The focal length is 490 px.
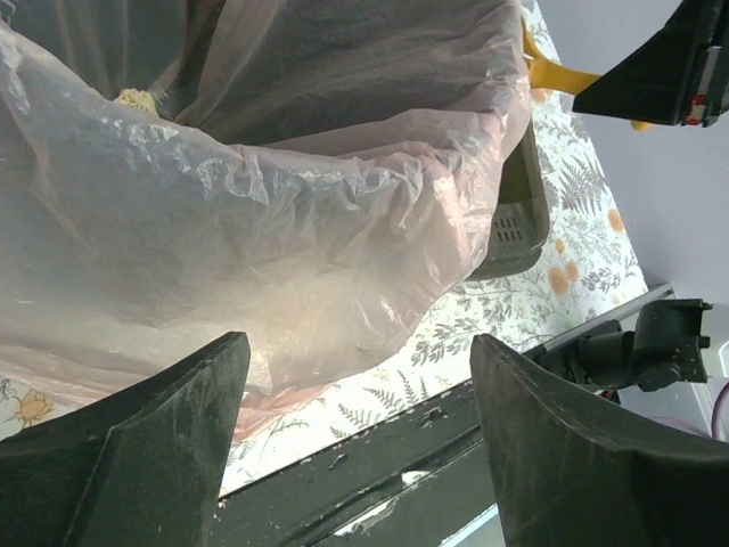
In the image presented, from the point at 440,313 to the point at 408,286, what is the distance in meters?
0.35

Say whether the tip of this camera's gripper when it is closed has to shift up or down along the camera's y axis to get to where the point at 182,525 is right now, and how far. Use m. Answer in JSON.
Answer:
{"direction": "down", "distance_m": 0.031}

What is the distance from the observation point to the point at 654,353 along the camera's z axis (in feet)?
1.67

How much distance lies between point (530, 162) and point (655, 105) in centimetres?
19.5

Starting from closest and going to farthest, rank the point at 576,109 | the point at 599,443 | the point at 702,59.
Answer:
1. the point at 599,443
2. the point at 702,59
3. the point at 576,109

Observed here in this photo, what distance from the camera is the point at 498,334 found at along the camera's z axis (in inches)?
21.82

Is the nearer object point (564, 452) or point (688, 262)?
point (564, 452)

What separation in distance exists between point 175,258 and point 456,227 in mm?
85

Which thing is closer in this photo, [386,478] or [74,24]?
[74,24]

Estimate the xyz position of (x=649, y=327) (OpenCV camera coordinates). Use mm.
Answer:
(309, 59, 524)

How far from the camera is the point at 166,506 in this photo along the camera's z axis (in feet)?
0.29

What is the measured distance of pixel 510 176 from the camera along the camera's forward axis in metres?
0.56

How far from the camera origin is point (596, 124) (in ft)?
2.79

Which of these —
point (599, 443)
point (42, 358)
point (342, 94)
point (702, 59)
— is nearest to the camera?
point (599, 443)

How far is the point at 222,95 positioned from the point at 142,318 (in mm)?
216

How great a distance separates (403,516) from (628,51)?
31.47 inches

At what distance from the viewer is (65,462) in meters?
0.06

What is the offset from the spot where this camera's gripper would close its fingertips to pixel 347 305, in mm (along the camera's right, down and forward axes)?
(-4, -9, 18)

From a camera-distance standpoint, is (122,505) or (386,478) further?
(386,478)

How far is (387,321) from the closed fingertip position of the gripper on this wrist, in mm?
29

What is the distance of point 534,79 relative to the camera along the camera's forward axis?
16.02 inches

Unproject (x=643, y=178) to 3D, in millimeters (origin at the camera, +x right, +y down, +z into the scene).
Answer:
(471, -161, 821)

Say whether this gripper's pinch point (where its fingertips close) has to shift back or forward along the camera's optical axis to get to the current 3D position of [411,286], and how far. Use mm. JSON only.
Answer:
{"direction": "forward", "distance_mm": 21}

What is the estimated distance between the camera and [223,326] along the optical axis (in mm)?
157

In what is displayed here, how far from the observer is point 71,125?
101 millimetres

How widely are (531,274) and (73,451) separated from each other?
60.9 centimetres

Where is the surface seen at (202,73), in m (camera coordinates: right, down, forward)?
(-0.105, -0.130, 0.318)
